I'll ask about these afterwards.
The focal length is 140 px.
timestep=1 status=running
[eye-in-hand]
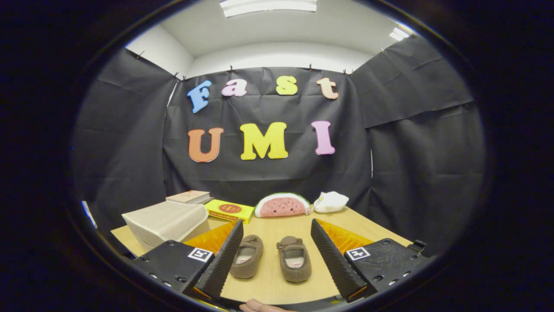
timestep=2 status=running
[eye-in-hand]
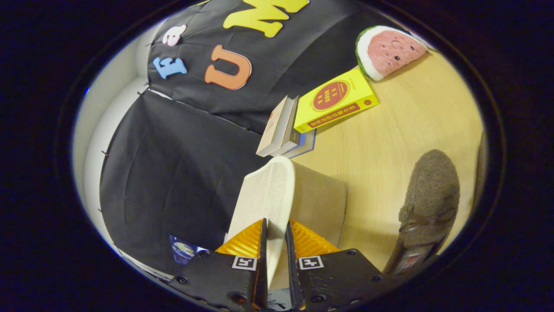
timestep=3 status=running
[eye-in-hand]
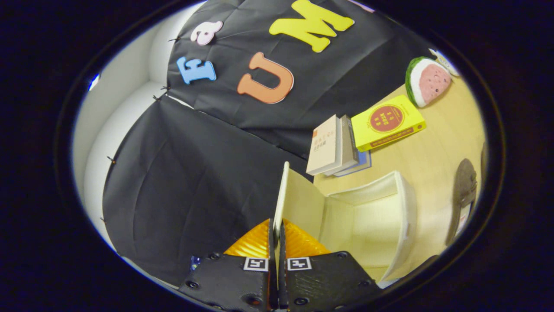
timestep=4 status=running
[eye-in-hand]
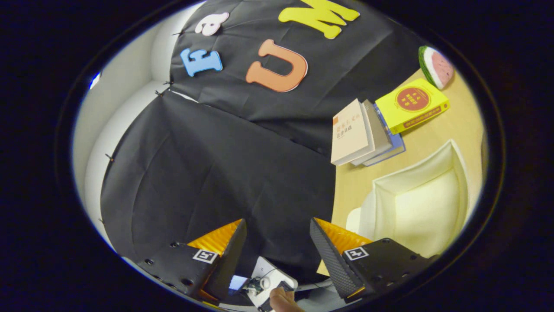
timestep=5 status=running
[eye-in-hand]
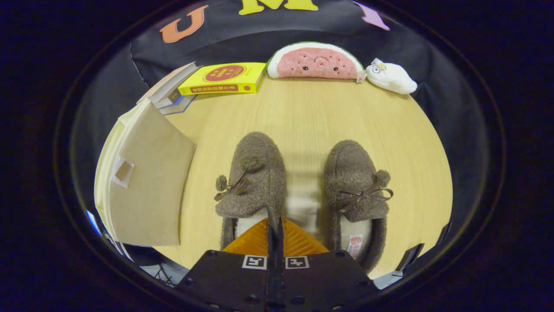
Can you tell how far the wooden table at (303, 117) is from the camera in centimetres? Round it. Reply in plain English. About 29 centimetres.
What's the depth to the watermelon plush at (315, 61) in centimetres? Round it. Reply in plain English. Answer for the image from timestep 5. 30 centimetres or so.
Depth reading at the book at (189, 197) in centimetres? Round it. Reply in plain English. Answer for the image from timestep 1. The camera is 64 centimetres from the book at (189, 197).
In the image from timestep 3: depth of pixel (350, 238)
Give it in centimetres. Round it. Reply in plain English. About 29 centimetres.
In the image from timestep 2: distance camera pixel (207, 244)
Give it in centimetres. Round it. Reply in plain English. The depth is 82 centimetres.
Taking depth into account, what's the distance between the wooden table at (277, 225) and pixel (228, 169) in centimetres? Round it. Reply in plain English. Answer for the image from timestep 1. 63 centimetres
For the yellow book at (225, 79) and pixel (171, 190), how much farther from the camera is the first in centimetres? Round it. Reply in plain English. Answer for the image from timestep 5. Roughly 15 centimetres farther from the camera.
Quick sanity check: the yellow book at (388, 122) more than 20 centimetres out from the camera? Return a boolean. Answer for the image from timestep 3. true
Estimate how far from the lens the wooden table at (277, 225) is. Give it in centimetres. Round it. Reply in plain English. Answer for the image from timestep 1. Roughly 60 centimetres from the viewpoint.
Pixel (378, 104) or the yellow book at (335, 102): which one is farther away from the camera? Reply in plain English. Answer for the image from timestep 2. That's the yellow book at (335, 102).
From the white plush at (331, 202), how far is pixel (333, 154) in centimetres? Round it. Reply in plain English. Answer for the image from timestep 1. Close to 51 centimetres.
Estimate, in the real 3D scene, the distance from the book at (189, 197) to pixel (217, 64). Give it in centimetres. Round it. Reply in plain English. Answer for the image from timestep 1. Roughly 160 centimetres.
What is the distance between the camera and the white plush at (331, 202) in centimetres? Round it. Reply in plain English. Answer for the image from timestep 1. Estimated at 68 centimetres.
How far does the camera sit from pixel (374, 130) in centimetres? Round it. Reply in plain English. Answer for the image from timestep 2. Approximately 25 centimetres.
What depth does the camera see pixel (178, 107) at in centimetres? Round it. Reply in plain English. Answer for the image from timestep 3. Estimated at 94 centimetres.
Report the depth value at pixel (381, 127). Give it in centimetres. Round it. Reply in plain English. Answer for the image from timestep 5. About 27 centimetres.
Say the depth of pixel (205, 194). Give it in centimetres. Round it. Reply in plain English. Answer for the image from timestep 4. I'd say 75 centimetres.
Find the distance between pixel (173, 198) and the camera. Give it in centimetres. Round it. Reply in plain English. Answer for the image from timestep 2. I'd say 78 centimetres.
